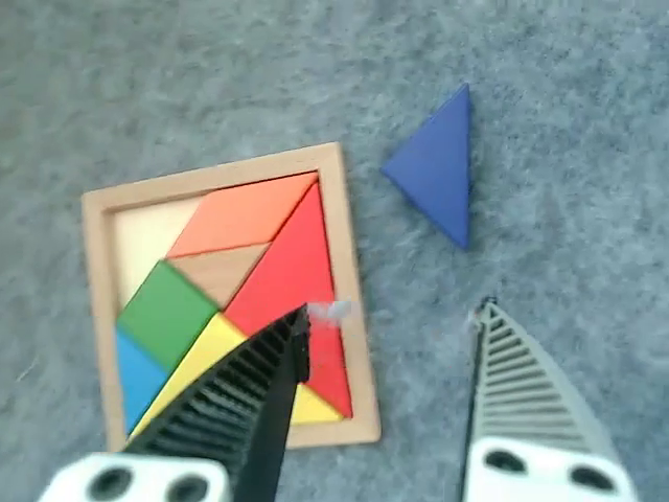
- I need the actual distance from pixel (x=156, y=144) to the orange parallelogram at pixel (x=246, y=214), not the on-screen one. Use inches.
- Around 2.4 inches.
- Give me the depth of the green square at pixel (x=168, y=312). Use inches.
- Around 8.1 inches.
- Is the orange parallelogram at pixel (x=246, y=214) nearer than 20 inches to the camera or not? (Y/N)
- Y.
- So how far away from us is the light blue triangle at pixel (x=137, y=380) in this picture? Use inches.
- Around 8.2 inches.
- What distance separates the large yellow triangle at pixel (x=204, y=355) from the camera? Use inches.
- Around 7.9 inches.
